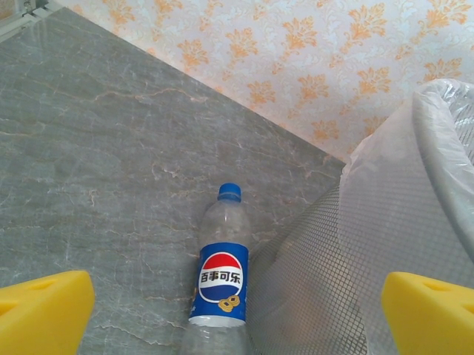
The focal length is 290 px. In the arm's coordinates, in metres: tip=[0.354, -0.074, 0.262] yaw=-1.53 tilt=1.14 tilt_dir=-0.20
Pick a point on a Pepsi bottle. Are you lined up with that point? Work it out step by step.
Pepsi bottle: pixel (216, 330)
Going straight down, the gripper lands at: (121, 351)
Gap right in the image ~ 0.095 m
Gap up in the image ~ 0.023 m
Image right, in the arm's axes = (cos(yaw), sin(yaw)) = (cos(-1.53), sin(-1.53)) = (0.041, -0.999)
Image up, in the arm's axes = (-sin(yaw), cos(yaw)) = (0.999, 0.041)
Move = gap right * image right + gap up * image up = 0.095 * (0.041, -0.999) + 0.023 * (0.999, 0.041) = (0.027, -0.094) m
Goal = tip + move = (0.354, -0.074) + (0.027, -0.094) = (0.381, -0.168) m
Distance to move = sqrt(0.027**2 + (-0.094)**2) = 0.098 m
Lined up (within 0.02 m)? 0.098 >= 0.02, so no
